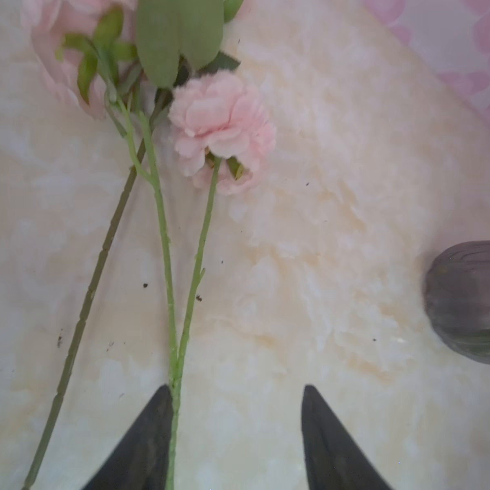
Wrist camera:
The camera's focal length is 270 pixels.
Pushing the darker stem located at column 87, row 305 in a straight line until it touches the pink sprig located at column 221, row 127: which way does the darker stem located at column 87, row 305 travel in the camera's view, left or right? right
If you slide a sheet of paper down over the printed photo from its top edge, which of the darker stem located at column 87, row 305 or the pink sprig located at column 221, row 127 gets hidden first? the pink sprig
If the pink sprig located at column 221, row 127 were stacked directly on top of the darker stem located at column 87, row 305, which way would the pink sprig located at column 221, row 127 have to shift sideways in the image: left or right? left
